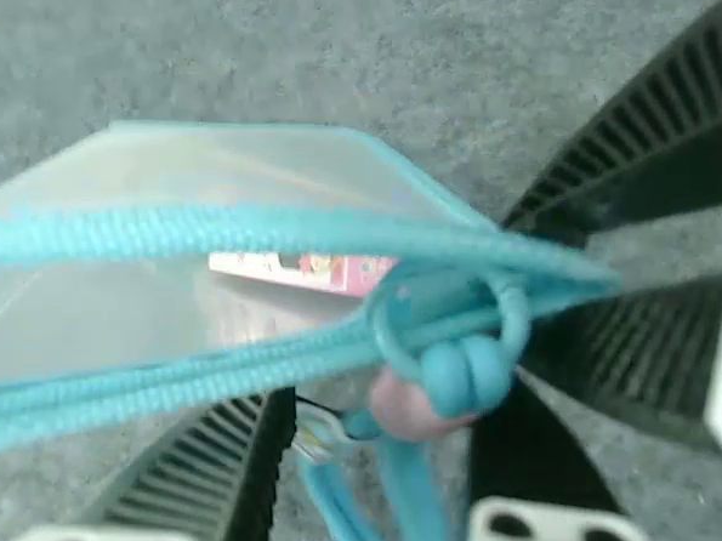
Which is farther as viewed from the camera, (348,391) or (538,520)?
(348,391)

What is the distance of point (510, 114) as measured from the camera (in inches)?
9.30

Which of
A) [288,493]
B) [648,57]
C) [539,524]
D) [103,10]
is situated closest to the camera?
[539,524]

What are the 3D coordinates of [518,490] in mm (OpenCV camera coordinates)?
(20, 29, 71)

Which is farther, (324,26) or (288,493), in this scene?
(324,26)

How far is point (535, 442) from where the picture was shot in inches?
3.34

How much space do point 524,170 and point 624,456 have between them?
0.113m

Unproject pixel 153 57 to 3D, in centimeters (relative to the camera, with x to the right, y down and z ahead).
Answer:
(-10.3, -10.6, 27.2)

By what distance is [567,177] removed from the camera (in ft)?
0.402

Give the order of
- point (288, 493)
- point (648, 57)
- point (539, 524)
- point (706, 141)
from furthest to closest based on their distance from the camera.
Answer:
1. point (648, 57)
2. point (288, 493)
3. point (706, 141)
4. point (539, 524)

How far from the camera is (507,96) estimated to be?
24.0 cm

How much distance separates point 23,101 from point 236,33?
0.112m

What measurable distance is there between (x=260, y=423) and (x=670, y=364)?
2.55 inches

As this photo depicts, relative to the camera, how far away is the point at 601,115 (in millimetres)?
113

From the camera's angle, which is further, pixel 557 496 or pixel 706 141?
pixel 706 141

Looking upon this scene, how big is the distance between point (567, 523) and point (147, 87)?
0.266 meters

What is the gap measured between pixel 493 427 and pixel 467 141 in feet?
0.552

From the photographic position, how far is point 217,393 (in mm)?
88

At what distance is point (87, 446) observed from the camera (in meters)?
0.208

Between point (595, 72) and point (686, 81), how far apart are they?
160 mm

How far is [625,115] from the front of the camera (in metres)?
0.108

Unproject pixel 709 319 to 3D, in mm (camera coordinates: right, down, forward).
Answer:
(49, 7, 79)

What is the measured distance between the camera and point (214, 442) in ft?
0.274
